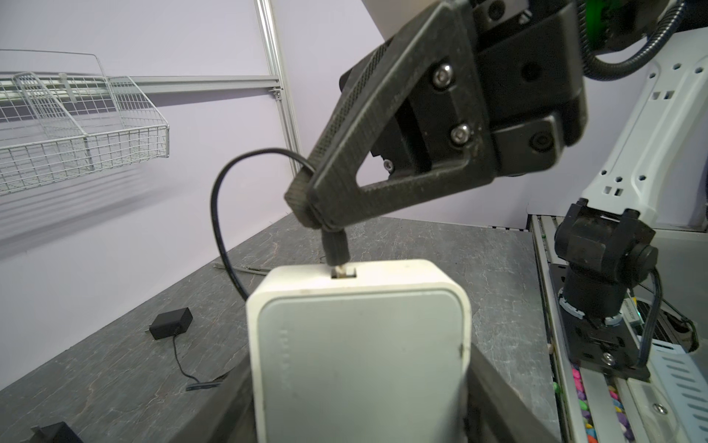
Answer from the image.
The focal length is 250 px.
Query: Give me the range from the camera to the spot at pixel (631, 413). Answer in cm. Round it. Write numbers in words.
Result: twenty-five centimetres
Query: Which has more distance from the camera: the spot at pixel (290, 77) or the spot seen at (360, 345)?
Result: the spot at pixel (290, 77)
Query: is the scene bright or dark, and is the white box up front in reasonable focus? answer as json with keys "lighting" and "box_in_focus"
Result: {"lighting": "bright", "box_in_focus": true}
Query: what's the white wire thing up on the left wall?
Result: a wire basket
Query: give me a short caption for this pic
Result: robot gripper holding a cable connector at a white box
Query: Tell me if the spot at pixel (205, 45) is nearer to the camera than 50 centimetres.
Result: no
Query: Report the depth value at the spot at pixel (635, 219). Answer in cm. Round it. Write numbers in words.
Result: twenty-eight centimetres
